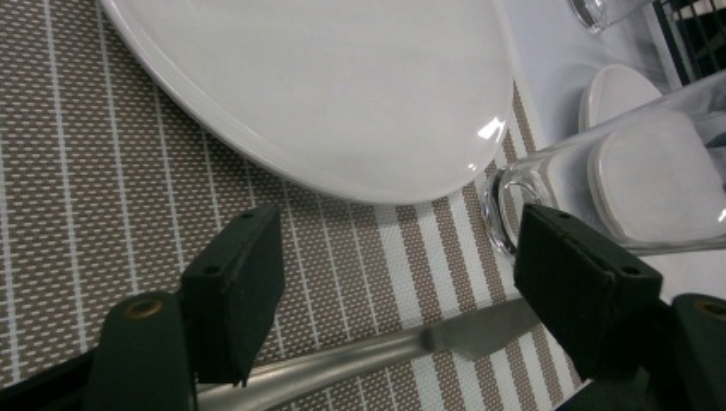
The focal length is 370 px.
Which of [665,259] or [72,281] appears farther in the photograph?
[665,259]

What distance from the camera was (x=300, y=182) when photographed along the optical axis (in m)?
0.122

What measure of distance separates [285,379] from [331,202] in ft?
0.214

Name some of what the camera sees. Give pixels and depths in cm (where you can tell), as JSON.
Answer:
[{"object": "white plate", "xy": [343, 88], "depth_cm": 16.6}, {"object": "table knife", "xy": [386, 348], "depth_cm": 14.1}, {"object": "drinking glass", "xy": [618, 190]}]

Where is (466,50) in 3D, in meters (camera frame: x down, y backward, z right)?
(-0.089, -0.213, 0.059)

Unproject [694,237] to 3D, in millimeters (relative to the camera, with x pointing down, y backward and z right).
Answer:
(11, -129, 116)

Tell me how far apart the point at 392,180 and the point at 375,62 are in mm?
66

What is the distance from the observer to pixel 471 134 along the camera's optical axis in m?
0.188

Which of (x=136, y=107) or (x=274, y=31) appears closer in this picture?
(x=136, y=107)

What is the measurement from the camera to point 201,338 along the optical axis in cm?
6.6

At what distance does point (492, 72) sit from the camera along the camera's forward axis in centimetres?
20.9

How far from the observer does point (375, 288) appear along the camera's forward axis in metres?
0.149

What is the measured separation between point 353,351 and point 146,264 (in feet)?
0.244

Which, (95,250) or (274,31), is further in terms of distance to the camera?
(274,31)

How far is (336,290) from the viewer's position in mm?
140

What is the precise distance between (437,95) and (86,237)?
16.3cm

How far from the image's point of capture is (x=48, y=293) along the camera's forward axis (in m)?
0.096

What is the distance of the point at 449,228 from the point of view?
18.0 cm
